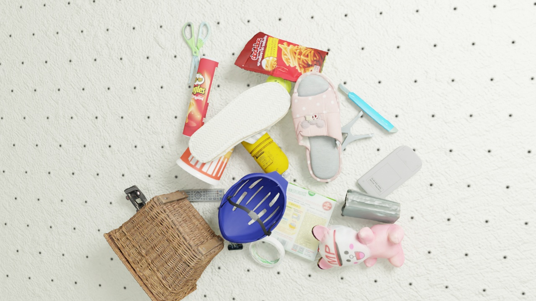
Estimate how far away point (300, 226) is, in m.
0.977
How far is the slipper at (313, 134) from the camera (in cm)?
91.1
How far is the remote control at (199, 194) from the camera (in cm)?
105.4
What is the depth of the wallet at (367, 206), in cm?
91.7
